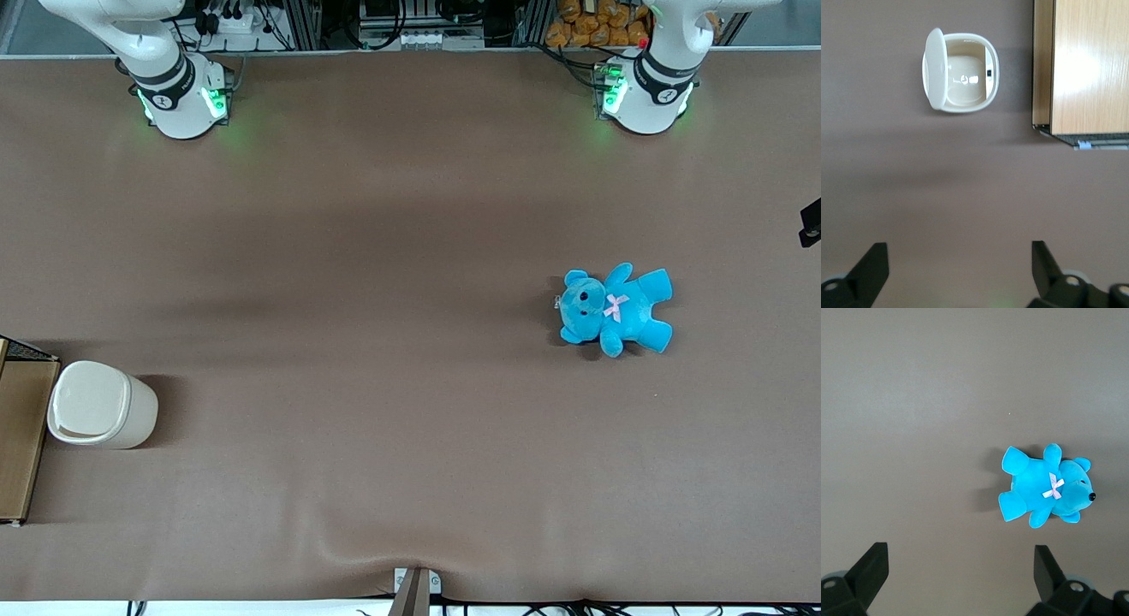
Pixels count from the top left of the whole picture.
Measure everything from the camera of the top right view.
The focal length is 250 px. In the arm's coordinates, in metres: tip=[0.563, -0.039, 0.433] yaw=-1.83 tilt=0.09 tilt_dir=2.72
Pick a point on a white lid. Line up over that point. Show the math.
White lid: at (934, 68)
Spot straight below the gripper: (976, 136)
Offset right in the picture: about -0.067 m
Offset up in the picture: about 0.139 m
Picture right, in the arm's axes = (cos(yaw), sin(yaw)) = (cos(-1.83), sin(-1.83)) = (-0.256, -0.967)
Picture up, in the arm's axes = (-sin(yaw), cos(yaw)) = (0.967, -0.256)
Move = offset right * picture right + offset up * picture up = -0.067 * (-0.256, -0.967) + 0.139 * (0.967, -0.256) = (0.152, 0.029) m
Target = tip + move = (0.563, -0.039) + (0.152, 0.029) = (0.715, -0.010) m
Length of the move = sqrt(0.152^2 + 0.029^2) = 0.155 m
Lined up to begin with (within 0.02 m)? 0.155 >= 0.02, so no
